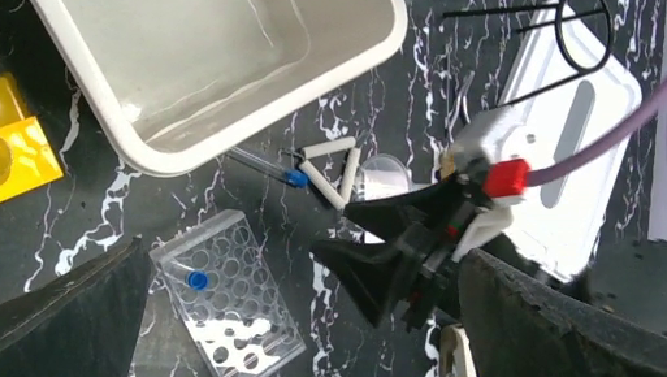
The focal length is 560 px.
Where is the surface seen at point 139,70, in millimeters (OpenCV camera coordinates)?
(-149, -91, 426)

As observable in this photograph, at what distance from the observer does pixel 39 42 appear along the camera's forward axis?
1.291ft

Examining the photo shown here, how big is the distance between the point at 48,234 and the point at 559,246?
1.801 feet

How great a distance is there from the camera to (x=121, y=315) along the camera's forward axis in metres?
0.13

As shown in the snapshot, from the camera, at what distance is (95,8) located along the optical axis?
408 mm

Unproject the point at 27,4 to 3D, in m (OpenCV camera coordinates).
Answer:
(-0.218, -0.131, 0.389)

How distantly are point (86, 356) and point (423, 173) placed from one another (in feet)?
1.64

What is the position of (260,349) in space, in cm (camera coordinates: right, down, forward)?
(-6.2, 13.7, 47.6)

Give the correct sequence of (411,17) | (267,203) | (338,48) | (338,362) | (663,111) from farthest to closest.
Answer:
1. (663,111)
2. (411,17)
3. (338,362)
4. (267,203)
5. (338,48)

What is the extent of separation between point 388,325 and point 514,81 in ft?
1.01

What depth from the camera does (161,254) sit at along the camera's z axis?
0.44m

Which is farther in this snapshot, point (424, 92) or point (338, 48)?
point (424, 92)

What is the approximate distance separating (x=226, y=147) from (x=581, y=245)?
531 millimetres

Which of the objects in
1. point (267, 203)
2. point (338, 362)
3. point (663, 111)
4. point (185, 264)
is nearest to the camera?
point (185, 264)

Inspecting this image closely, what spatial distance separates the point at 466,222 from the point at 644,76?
61.3 cm

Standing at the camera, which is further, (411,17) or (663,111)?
(663,111)

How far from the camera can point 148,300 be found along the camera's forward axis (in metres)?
0.44

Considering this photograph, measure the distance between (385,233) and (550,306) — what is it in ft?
1.05

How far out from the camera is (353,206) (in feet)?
1.44

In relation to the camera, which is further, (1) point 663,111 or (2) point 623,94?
(1) point 663,111

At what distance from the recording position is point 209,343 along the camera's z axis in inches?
17.89

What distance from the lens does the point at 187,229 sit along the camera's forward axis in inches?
17.88

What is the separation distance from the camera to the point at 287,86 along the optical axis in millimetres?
369
